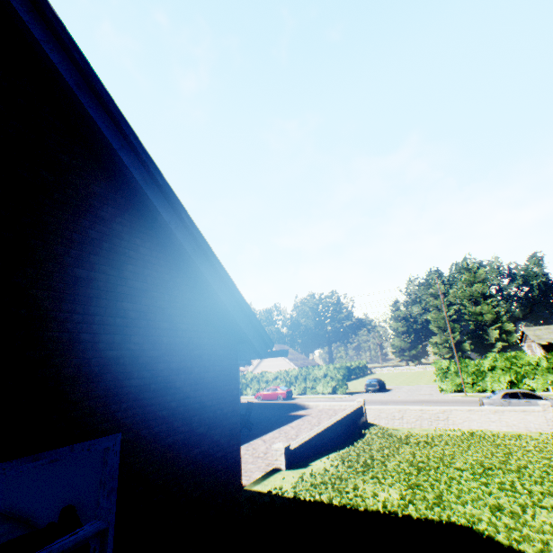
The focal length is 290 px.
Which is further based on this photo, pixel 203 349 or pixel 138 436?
pixel 203 349

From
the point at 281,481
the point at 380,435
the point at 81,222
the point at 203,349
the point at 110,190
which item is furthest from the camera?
the point at 380,435

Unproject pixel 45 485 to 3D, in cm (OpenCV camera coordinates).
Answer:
(-538, 485, 664)

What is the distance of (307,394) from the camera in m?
38.0

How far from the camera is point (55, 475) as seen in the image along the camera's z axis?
257 inches

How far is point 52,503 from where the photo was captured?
6367 millimetres

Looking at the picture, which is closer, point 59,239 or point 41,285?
point 41,285

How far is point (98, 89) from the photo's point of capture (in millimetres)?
2937

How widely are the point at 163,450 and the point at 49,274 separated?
234cm

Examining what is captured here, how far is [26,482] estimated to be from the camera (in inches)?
278

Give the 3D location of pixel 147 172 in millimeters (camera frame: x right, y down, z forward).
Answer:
(-1546, -1238, 3383)

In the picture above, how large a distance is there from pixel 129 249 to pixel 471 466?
416 inches

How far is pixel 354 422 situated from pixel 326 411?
2.16 m

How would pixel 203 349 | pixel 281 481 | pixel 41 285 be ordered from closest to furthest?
pixel 41 285 < pixel 203 349 < pixel 281 481

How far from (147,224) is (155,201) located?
0.59 metres

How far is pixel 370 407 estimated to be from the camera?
19479 mm

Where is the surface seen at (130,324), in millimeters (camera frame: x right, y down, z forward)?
(-1729, 565, 3379)

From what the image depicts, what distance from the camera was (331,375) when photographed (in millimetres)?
37284

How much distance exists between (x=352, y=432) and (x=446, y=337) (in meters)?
77.7

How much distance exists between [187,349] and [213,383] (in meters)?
0.73

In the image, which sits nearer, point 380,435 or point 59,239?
point 59,239

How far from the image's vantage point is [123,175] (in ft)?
11.5

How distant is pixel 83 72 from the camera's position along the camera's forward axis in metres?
2.86
